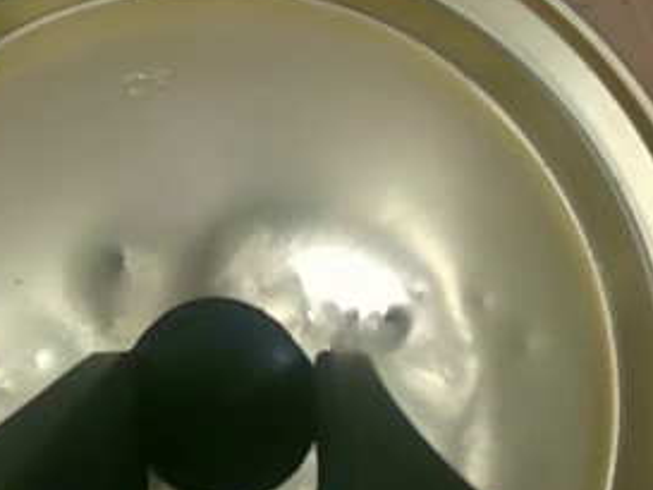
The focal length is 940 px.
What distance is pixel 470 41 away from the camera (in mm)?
157

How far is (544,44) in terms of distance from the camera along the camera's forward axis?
15.6 centimetres

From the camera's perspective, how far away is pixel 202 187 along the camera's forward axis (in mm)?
155

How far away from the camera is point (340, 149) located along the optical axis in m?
0.157

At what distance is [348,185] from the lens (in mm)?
157

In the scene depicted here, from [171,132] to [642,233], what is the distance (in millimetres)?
80

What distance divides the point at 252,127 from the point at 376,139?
0.83 inches

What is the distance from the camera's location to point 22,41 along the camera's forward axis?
0.504ft

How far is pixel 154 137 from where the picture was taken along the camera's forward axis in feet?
0.507

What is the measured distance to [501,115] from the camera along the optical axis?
0.524 feet

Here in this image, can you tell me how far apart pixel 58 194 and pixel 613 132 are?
92mm

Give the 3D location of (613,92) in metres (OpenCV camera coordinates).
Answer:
(0.048, -0.026, 0.155)

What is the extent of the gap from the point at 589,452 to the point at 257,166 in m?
0.073

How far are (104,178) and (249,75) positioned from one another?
0.098 ft

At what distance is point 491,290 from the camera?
0.157 m

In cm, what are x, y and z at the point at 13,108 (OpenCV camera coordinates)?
(-5.2, -2.3, 15.2)

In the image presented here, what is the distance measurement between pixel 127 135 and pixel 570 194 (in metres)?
0.075

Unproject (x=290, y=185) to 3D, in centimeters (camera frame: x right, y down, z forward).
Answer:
(-0.6, -1.0, 15.6)
